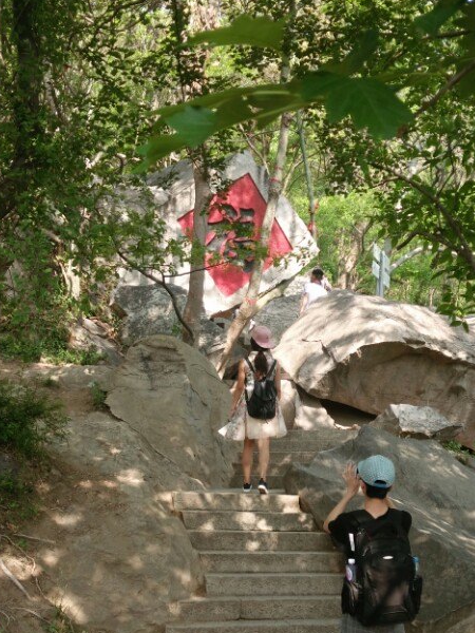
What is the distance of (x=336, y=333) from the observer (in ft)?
43.4

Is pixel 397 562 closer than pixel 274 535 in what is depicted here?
Yes

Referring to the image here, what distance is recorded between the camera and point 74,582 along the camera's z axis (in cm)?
585

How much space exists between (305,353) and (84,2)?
754cm

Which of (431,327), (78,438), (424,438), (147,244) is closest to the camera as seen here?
(147,244)

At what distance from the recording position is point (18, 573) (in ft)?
18.6

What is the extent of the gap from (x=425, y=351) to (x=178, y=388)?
5.31 metres

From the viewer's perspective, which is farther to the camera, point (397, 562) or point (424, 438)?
point (424, 438)

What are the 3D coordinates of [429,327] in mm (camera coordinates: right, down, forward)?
(3112, 180, 13251)

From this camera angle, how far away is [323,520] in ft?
23.4

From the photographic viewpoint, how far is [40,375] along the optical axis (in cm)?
865

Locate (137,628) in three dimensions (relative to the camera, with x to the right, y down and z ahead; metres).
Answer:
(-0.72, 2.23, 5.77)

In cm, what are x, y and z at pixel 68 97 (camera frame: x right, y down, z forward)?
(-121, -156, 624)

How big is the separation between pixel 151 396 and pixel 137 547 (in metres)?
2.62

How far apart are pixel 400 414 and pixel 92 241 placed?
271 inches

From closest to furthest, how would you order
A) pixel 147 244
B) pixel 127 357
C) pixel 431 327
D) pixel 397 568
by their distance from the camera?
pixel 397 568, pixel 147 244, pixel 127 357, pixel 431 327

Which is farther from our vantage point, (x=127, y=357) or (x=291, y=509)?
(x=127, y=357)

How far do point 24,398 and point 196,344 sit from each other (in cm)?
622

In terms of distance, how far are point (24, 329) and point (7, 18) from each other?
2.16 meters

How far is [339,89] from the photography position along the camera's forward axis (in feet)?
3.98

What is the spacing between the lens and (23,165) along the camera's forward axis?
576 cm

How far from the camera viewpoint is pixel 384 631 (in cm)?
446

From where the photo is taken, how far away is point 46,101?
20.3 ft
